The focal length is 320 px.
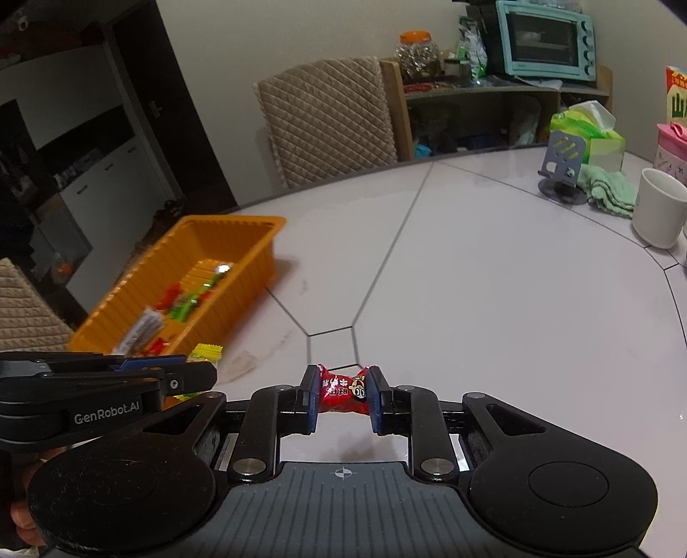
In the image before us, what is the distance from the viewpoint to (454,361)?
261 millimetres

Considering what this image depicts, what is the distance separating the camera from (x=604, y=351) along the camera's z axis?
21.7cm

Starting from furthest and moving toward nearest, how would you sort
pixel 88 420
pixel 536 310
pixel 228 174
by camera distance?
pixel 228 174, pixel 536 310, pixel 88 420

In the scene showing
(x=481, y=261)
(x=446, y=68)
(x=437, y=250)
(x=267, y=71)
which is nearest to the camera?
(x=481, y=261)

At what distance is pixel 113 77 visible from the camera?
1807mm

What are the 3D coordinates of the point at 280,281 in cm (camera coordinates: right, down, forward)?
(-7.6, -1.9, 39.1)

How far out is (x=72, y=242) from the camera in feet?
5.18

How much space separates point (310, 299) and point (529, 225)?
29.3cm

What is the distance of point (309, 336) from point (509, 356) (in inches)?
7.50

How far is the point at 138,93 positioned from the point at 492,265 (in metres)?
3.30

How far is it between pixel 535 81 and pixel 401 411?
4.065 feet

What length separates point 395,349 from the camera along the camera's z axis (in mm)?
284

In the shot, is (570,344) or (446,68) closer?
(570,344)

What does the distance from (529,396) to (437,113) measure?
1307mm

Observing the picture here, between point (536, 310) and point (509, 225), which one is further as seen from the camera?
point (509, 225)

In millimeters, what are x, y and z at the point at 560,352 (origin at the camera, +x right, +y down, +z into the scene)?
(193, 49, 234)

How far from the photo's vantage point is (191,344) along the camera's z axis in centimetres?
28.5

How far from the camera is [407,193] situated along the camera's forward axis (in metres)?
0.47

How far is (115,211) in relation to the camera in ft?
6.51

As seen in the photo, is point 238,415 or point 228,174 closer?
point 238,415

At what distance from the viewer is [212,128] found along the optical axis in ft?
3.83

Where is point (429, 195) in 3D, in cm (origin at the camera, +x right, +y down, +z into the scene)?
(13.1, -15.3, 45.5)

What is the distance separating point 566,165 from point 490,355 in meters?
0.32
